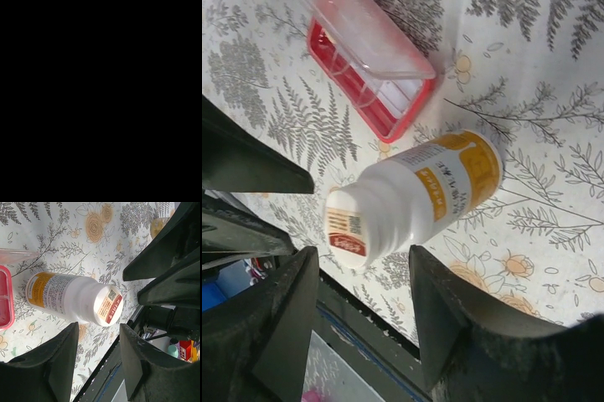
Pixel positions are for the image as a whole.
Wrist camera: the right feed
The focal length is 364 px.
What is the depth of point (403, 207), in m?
0.170
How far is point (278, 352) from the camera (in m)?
0.080
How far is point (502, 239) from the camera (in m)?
0.241
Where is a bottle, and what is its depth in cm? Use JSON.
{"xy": [417, 200], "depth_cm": 17.4}
